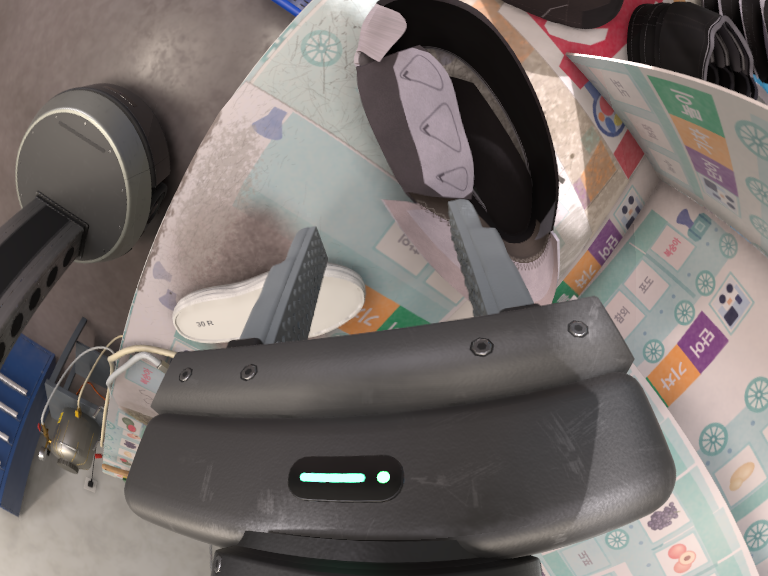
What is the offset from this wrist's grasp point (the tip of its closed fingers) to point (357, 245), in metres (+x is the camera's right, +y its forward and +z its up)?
(-0.026, 0.158, 0.014)

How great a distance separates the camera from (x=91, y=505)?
103.2cm

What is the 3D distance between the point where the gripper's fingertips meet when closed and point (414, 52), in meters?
0.12

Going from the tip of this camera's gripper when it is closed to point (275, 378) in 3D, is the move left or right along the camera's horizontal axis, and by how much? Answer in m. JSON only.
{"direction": "left", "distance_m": 0.023}

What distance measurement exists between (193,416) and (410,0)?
8.79 inches

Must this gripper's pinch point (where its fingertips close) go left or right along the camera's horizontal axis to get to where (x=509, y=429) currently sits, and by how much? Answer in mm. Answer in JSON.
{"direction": "right", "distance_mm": 19}

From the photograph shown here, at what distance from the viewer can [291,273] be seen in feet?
0.39

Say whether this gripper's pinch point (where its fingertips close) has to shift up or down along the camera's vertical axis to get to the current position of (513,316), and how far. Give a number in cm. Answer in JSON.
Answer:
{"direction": "down", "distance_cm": 3.3}

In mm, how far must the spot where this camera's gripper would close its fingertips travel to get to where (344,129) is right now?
137

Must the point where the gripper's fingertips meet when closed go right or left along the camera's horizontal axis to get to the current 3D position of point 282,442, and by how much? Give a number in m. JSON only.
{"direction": "left", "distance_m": 0.018}

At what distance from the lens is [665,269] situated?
0.31 metres

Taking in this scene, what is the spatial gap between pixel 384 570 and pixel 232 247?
299 mm

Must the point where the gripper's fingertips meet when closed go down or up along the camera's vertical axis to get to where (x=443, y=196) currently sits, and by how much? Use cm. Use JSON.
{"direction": "up", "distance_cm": 4.5}

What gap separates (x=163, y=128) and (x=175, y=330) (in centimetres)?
81.3

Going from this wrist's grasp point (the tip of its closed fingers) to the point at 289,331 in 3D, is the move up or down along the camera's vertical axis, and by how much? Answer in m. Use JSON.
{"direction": "down", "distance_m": 0.042}

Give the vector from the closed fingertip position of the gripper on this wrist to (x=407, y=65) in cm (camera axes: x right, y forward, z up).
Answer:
(1.4, 1.7, 11.2)

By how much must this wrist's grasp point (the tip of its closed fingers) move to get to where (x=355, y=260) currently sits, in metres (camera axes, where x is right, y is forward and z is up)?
(-0.029, 0.168, 0.000)

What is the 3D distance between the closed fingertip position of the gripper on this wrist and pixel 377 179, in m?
0.14

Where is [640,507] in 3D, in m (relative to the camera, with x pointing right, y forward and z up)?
(0.038, 0.029, -0.033)

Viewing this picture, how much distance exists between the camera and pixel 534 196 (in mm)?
294
